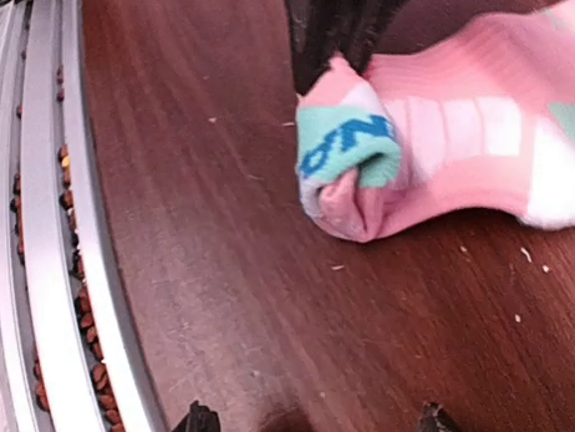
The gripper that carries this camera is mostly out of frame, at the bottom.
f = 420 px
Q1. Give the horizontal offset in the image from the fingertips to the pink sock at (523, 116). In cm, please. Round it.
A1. right 8

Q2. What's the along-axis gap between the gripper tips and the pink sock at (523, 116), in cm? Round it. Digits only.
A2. 8

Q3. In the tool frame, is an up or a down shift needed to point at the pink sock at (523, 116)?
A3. up

